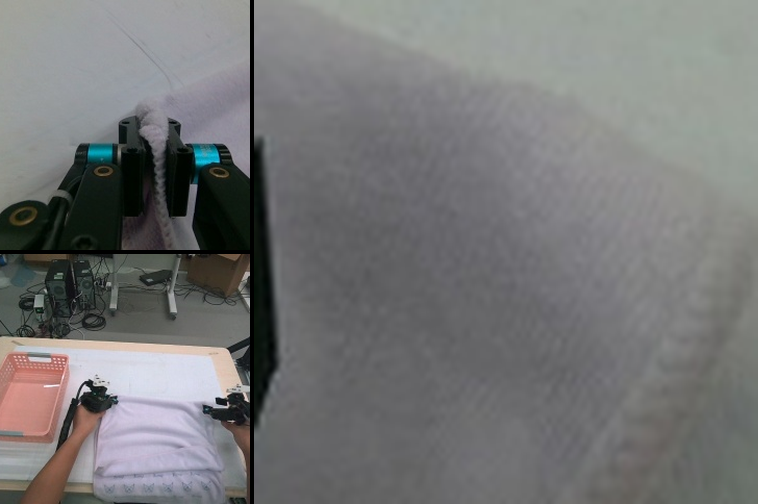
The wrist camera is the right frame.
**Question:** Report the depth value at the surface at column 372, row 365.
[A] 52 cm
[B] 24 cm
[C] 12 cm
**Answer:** C

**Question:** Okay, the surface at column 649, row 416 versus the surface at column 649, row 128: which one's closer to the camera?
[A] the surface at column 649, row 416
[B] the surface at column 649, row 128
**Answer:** A

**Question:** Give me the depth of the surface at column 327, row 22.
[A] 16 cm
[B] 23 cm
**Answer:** A

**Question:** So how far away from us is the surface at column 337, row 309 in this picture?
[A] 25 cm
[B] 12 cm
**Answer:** B

